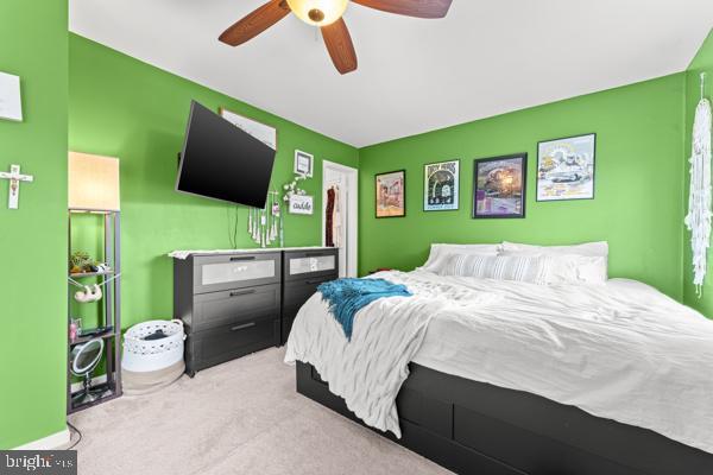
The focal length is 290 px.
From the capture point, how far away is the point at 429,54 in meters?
2.21

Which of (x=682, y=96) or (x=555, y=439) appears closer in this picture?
(x=555, y=439)

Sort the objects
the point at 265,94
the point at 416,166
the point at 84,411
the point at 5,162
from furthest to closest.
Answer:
the point at 416,166 > the point at 265,94 > the point at 84,411 > the point at 5,162

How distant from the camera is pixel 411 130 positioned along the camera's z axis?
3812 mm

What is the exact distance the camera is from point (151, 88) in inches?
94.0

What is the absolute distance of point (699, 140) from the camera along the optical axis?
2115mm

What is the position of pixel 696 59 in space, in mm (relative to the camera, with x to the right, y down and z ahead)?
(2559, -1335, 2213)

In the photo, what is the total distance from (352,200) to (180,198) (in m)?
2.41

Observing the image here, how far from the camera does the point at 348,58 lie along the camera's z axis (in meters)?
1.81

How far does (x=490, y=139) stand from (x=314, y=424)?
3286mm

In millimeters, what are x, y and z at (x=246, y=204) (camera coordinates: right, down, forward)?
(-1026, -305, 2748)

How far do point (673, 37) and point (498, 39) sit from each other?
3.90 feet

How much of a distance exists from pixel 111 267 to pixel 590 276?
3.63 metres

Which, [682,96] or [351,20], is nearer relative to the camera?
[351,20]

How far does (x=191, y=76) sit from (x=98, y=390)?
99.3 inches

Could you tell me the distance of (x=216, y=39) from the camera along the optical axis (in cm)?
209

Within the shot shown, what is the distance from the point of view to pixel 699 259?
208cm

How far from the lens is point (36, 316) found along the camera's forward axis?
1.43m

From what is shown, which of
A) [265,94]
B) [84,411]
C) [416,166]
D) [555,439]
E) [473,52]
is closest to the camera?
[555,439]

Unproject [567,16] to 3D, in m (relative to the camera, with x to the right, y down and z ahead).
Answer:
(1.30, -1.36, 1.81)

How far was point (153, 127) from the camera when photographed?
2.41m

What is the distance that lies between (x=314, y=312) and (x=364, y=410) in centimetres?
62
